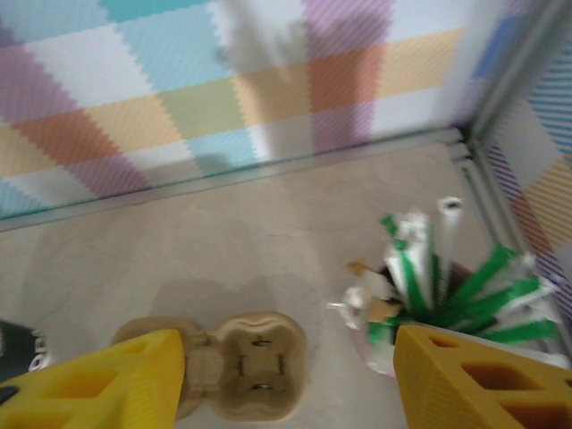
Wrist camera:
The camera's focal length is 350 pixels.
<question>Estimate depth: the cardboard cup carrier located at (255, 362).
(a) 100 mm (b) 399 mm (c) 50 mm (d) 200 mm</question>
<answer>b</answer>
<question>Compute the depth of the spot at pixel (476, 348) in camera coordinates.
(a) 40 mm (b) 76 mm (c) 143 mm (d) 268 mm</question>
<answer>b</answer>
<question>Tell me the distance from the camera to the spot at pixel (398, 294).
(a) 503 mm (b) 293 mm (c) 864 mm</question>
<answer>b</answer>
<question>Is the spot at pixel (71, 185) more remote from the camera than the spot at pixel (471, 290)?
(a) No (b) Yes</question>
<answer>b</answer>
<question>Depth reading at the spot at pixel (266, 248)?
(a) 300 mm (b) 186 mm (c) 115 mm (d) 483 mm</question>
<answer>d</answer>
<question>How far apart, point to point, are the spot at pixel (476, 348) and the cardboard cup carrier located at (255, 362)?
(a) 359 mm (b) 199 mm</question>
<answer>a</answer>
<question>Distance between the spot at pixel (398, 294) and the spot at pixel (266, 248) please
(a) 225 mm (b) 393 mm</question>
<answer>a</answer>
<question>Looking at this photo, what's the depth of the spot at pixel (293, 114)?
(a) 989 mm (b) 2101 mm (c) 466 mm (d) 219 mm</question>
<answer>c</answer>
